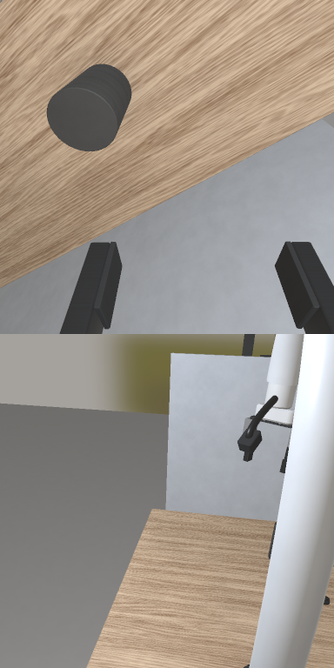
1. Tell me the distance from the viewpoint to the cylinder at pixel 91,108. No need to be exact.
7 inches
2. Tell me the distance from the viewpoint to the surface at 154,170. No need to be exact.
12 inches
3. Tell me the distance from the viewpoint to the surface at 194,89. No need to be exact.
10 inches
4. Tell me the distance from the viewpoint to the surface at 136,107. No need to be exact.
10 inches
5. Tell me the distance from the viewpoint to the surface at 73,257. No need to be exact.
43 inches
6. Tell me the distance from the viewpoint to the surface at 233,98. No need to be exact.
10 inches
